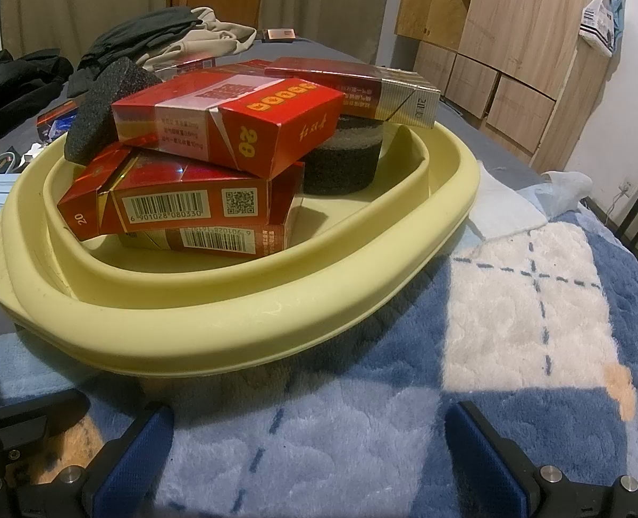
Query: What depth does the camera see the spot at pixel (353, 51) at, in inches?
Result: approximately 70 in
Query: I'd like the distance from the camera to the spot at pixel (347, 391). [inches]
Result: approximately 4 in
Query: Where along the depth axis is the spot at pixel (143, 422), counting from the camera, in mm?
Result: approximately 82 mm
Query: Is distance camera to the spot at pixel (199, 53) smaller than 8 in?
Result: no
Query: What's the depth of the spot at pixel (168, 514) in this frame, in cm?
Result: approximately 7 cm
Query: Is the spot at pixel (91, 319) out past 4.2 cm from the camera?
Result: yes
